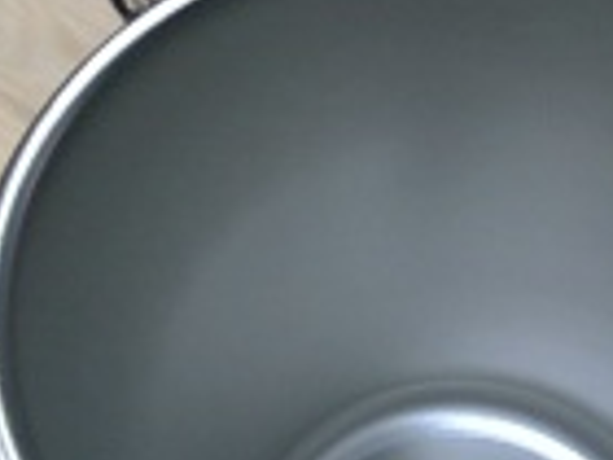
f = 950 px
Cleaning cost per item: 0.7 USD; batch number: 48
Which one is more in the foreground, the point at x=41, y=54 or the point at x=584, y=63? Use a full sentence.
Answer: Weighing the point at x=41, y=54 against the point at x=584, y=63 for camera distance, the nearer is the point at x=584, y=63.
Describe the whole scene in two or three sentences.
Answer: A smooth grey rounded surface fills most of the view, edged on the left by a bright silvery rim. Another shiny curved edge shows at the bottom, towards the right. A pale, wood-like surface and a bit of something dark are visible in the top left corner.
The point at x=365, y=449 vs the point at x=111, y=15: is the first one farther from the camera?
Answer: no
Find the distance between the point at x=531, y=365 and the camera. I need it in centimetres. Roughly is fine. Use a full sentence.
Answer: The distance between the lens and the point at x=531, y=365 is 11 cm.
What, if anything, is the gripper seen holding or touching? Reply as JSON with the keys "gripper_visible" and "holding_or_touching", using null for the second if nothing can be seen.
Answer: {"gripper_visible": false, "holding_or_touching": null}
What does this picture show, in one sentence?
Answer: It is a blurry close-up of a smooth, dark grey rounded surface with a shiny silvery rim.
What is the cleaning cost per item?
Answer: The cleaning cost per item is 0.7 USD.
